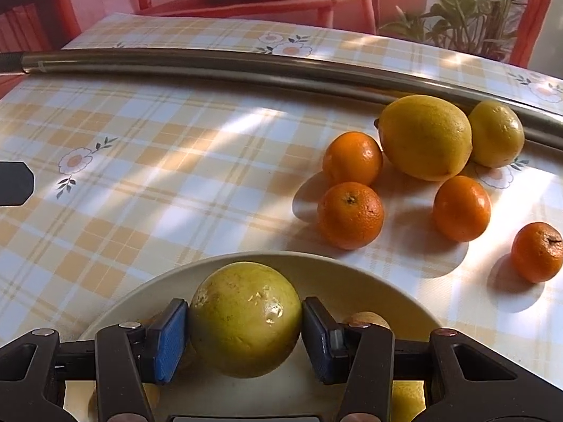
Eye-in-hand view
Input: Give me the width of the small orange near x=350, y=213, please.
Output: It's about 1.4 inches across.
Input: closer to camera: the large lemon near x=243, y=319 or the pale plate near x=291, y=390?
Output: the large lemon
